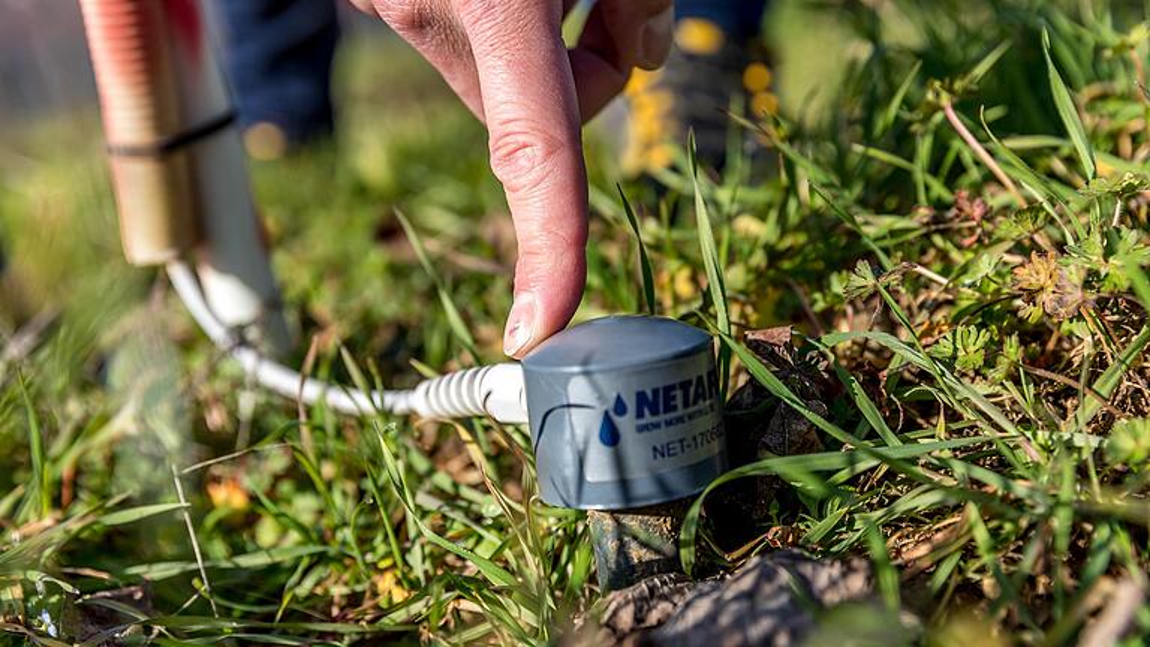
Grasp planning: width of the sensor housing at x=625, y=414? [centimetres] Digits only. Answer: 4.6
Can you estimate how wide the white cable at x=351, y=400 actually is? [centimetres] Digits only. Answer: 0.6
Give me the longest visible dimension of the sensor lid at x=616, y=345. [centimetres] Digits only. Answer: 4.5
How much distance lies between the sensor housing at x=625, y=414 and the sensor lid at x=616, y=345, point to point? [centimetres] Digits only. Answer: 1.8
